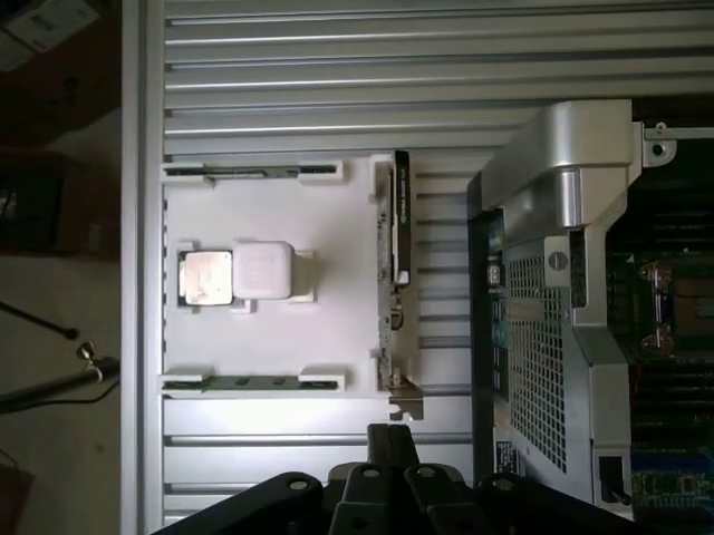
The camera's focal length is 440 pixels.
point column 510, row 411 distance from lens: 30.0 centimeters.
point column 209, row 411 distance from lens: 36.4 centimeters.
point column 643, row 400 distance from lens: 33.4 centimeters.
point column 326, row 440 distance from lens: 35.9 centimeters.
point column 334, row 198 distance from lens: 36.2 centimeters.
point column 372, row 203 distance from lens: 35.6 centimeters.
